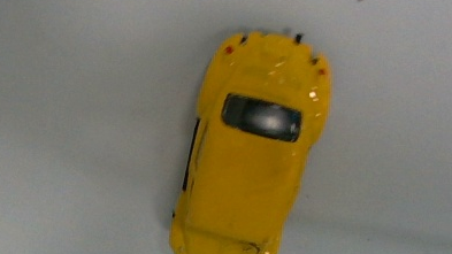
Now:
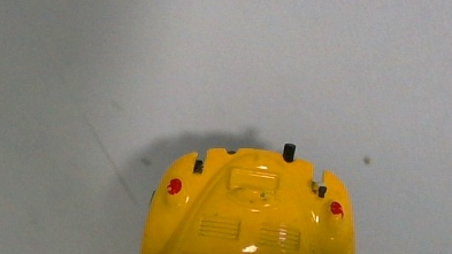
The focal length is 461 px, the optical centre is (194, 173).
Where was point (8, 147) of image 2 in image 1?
out of view
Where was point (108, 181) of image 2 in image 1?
out of view
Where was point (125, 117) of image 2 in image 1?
out of view
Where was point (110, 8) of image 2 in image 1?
out of view
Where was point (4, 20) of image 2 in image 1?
out of view
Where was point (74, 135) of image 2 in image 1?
out of view
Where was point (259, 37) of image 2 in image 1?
out of view
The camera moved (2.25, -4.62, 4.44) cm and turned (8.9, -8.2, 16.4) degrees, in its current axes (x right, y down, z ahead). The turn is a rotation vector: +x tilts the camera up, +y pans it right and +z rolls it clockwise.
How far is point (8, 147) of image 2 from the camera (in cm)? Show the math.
In image 1: out of view, so can't triangulate
Depth by eye ≈ 12.7 cm
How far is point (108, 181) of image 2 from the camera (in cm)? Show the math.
In image 1: out of view, so can't triangulate
Depth by eye ≈ 12.7 cm
